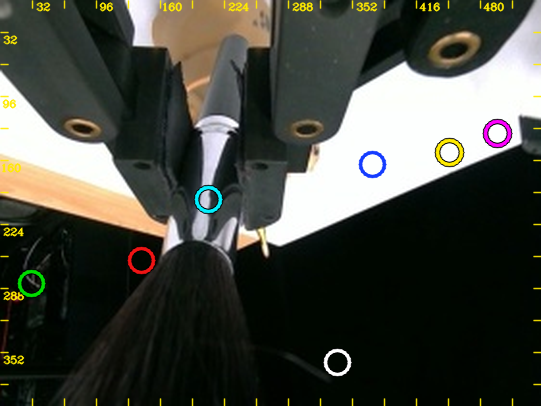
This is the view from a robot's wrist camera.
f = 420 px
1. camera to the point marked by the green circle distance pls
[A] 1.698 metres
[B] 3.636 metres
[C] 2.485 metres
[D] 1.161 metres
A
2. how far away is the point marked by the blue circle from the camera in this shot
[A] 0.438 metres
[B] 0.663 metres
A
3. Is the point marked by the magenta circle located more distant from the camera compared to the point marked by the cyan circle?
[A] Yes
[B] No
A
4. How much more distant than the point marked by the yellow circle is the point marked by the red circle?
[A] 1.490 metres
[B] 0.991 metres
B
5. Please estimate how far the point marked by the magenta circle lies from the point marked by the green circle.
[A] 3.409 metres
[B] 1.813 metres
B
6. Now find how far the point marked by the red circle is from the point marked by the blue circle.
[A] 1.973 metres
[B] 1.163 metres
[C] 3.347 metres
B
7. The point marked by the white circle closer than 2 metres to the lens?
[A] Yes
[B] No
A
